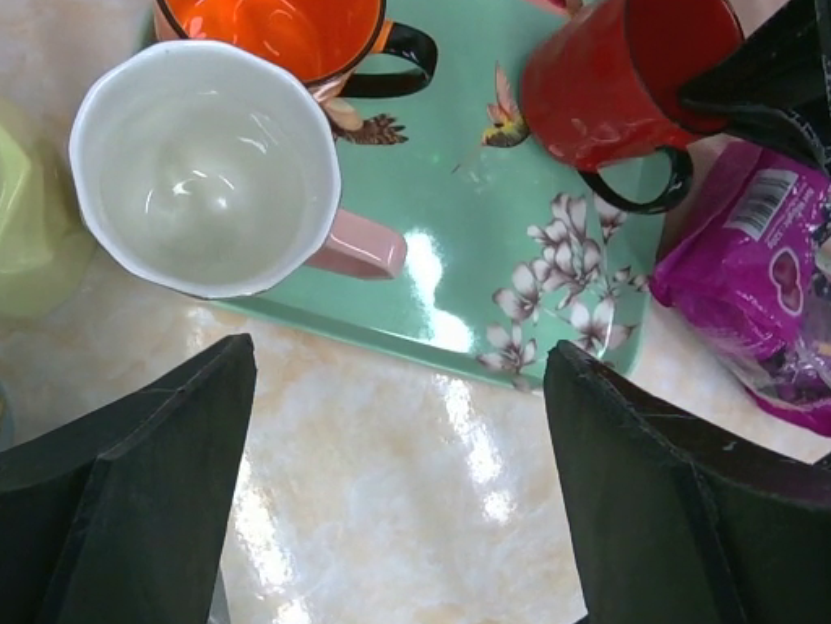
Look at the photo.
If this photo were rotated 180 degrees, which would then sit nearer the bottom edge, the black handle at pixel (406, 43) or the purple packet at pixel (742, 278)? the black handle
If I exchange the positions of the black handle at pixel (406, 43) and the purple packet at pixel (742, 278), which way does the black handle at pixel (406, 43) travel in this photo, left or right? right
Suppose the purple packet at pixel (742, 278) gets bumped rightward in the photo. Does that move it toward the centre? no
